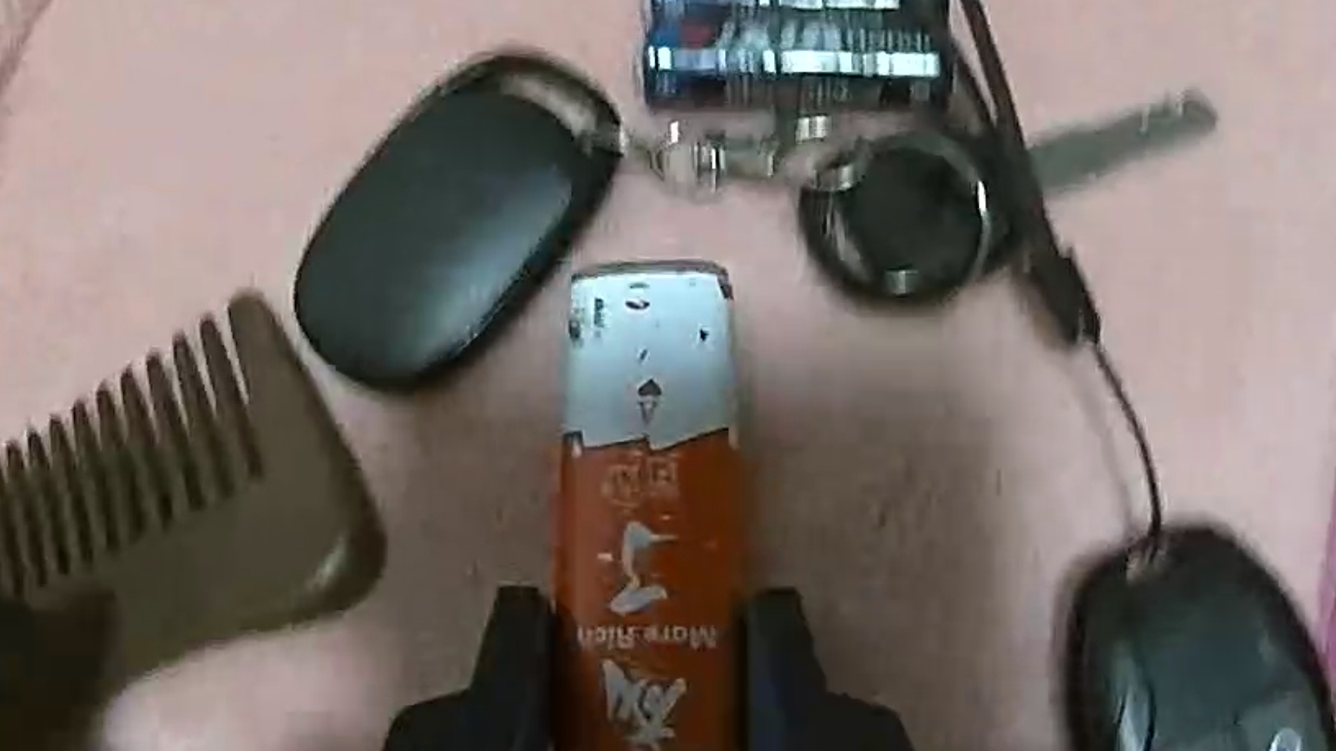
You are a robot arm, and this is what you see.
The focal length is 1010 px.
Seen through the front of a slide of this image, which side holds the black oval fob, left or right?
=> left
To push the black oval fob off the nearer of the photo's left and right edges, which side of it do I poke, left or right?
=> right
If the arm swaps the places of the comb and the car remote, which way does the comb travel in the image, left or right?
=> right
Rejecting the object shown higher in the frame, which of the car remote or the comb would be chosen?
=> the car remote
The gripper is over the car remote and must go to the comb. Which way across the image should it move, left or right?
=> left
